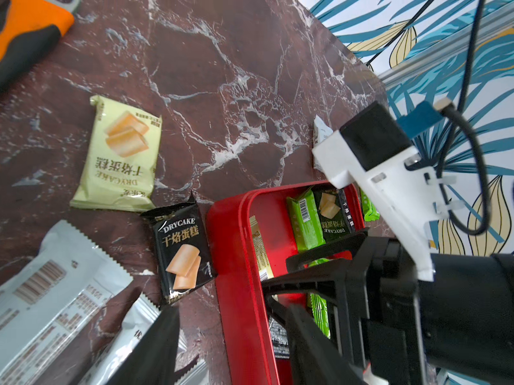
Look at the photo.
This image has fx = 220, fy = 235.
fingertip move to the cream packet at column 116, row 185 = 8.1 cm to the left, 2.3 cm up, 7.5 cm forward
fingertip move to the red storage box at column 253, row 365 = 1.6 cm to the right, 9.8 cm down, 2.9 cm forward
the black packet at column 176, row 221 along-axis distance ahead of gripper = 7.7 cm
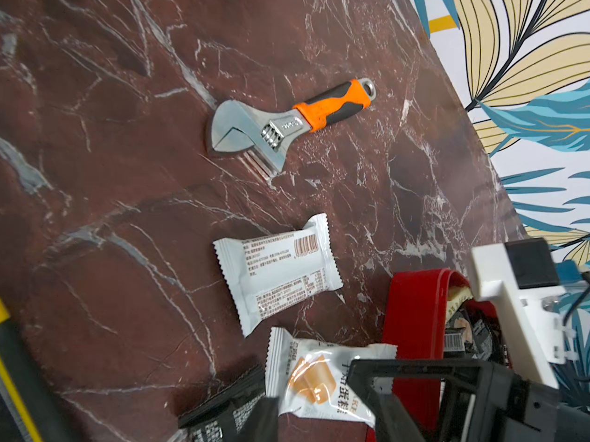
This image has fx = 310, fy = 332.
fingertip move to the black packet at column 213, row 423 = 6.0 cm to the left, 7.4 cm down, 4.4 cm forward
